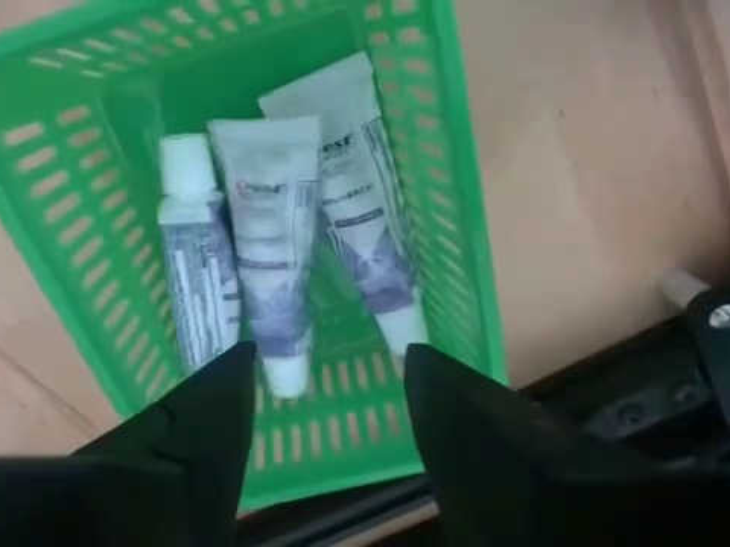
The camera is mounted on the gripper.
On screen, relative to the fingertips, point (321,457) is lower.
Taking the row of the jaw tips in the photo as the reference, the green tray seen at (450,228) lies above it.
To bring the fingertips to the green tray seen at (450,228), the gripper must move 3.2 cm right, 2.1 cm up and 3.4 cm forward.
